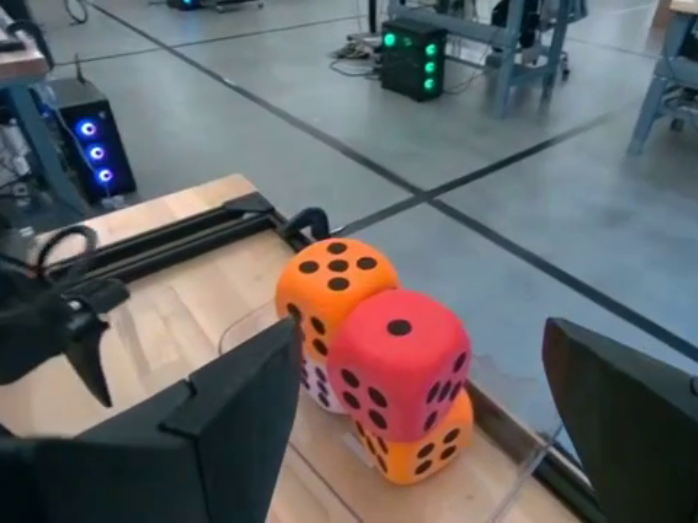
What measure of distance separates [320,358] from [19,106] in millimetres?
1677

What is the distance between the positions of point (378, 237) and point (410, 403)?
6.001 feet

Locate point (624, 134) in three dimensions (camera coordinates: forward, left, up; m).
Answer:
(2.889, -1.775, 0.821)

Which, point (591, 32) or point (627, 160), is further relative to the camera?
point (591, 32)

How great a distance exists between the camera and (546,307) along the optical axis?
5.695ft

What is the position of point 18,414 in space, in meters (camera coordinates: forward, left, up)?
(0.484, 0.322, -0.150)

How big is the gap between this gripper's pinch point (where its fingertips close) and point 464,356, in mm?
242

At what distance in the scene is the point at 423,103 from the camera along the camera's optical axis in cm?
337.1

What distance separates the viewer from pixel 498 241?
2.064 m

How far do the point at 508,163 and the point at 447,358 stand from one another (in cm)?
256.9

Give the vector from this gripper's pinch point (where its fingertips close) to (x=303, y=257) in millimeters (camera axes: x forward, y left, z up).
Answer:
(283, 56, 21)

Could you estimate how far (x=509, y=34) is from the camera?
9.511 feet

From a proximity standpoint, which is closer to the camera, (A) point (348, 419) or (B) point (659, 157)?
(A) point (348, 419)

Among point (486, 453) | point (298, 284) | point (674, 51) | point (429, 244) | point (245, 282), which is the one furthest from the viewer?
point (674, 51)

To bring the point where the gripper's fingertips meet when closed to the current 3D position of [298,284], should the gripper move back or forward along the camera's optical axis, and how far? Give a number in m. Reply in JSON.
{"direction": "forward", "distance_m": 0.265}

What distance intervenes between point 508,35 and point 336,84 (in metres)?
1.359

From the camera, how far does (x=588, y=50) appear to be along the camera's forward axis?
14.075ft

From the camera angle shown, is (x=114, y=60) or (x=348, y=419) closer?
(x=348, y=419)

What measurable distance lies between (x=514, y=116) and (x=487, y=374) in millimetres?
3057

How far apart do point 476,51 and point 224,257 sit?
11.448ft

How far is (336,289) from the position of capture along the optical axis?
362 mm

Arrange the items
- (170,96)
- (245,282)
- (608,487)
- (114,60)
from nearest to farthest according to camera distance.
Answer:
(608,487), (245,282), (170,96), (114,60)

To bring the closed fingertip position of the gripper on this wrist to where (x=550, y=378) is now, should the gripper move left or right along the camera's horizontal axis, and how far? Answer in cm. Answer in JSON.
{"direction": "right", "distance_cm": 2.5}

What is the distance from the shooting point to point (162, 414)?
2.58 inches

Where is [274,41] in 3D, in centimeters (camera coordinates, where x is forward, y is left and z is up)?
(475.8, 74.0, 220.3)

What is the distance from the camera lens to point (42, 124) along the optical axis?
5.458 ft

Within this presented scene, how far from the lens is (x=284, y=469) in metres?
0.422
